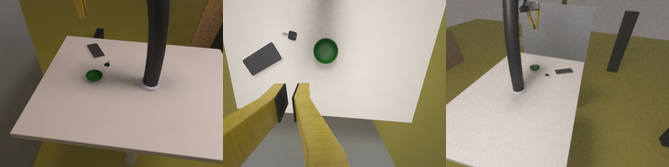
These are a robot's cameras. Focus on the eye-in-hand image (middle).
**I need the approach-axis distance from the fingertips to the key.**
Approx. 317 millimeters

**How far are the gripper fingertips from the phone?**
Approx. 363 millimeters

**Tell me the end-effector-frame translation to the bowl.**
Right by 53 millimeters, up by 7 millimeters, forward by 295 millimeters

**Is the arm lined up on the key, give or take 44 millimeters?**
No

